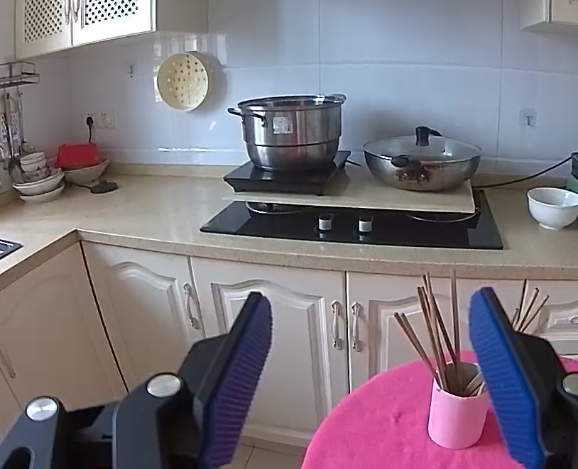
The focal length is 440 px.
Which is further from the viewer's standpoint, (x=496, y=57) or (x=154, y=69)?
(x=154, y=69)

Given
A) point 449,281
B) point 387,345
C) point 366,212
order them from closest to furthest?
point 449,281, point 387,345, point 366,212

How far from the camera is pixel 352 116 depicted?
1.405 meters

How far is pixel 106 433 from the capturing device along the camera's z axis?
0.081 meters

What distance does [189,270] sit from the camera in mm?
1124

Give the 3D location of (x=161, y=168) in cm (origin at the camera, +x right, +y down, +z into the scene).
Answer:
(-52.4, -25.6, 171.5)

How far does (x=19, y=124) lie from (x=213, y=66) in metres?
0.845

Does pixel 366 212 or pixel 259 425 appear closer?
pixel 366 212

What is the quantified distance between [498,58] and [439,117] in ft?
0.912

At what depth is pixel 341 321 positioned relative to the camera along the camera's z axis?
3.411ft

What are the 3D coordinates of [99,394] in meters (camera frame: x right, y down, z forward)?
(-0.657, 0.542, 1.314)

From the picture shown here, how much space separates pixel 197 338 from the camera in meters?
1.221

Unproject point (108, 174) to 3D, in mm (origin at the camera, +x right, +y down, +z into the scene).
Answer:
(-783, -238, 1761)

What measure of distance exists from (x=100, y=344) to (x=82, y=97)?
1.072 metres

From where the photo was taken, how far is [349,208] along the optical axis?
1.039 meters

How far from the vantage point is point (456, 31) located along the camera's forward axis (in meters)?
1.185

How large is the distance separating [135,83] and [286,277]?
43.34 inches

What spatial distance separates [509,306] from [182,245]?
0.797 meters

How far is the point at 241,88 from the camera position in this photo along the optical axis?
1.492 metres

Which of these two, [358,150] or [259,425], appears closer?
[259,425]

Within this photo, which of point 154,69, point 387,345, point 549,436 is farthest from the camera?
point 154,69

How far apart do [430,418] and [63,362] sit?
42.29 inches

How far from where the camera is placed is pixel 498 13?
1.117m
